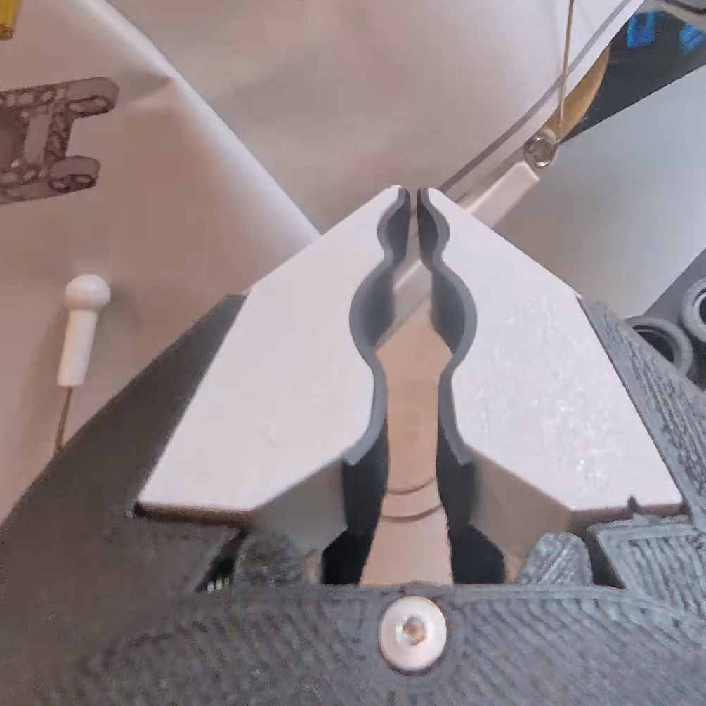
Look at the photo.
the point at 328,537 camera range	8.1 centimetres
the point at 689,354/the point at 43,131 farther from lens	the point at 689,354
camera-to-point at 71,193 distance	13.6 centimetres
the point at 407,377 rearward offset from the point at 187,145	20.3 centimetres
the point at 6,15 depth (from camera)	11.6 centimetres
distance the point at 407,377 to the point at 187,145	22.5 centimetres
